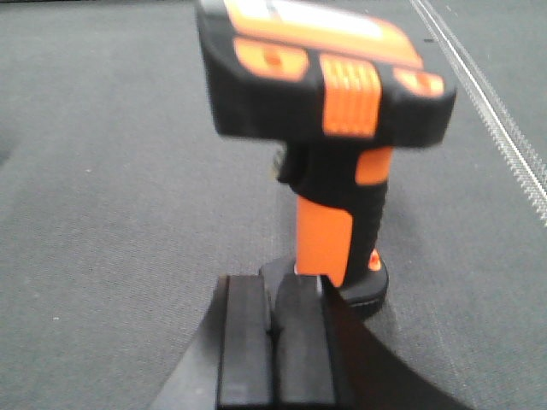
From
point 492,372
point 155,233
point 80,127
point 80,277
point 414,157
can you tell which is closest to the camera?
point 492,372

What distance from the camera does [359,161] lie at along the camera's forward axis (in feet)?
0.615

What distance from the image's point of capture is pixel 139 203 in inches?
14.06

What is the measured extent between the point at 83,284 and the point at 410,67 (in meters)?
0.251

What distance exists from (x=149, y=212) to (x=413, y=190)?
0.720 ft

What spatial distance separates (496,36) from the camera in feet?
1.911

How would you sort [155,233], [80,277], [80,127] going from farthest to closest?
[80,127], [155,233], [80,277]

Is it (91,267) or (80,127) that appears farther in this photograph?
(80,127)

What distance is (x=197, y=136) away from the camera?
0.431 metres

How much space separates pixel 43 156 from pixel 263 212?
9.27 inches

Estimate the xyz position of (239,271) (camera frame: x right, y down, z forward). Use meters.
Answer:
(-0.022, 0.056, 0.297)

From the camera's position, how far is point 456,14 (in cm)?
64.9

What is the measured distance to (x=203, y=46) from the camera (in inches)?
5.74

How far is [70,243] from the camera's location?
1.069 ft

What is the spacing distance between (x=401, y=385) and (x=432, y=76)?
13.5 centimetres

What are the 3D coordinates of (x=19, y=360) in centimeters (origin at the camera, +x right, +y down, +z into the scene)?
(-15.0, 10.1, 25.5)

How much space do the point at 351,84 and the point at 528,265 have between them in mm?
217

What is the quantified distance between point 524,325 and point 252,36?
9.17 inches

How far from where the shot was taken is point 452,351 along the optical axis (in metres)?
0.245

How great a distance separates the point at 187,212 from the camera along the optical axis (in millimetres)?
346

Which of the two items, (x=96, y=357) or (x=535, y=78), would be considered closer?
(x=96, y=357)

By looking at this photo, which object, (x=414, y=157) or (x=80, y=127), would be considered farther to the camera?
(x=80, y=127)

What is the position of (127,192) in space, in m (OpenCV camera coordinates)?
(-0.124, 0.000, 0.369)
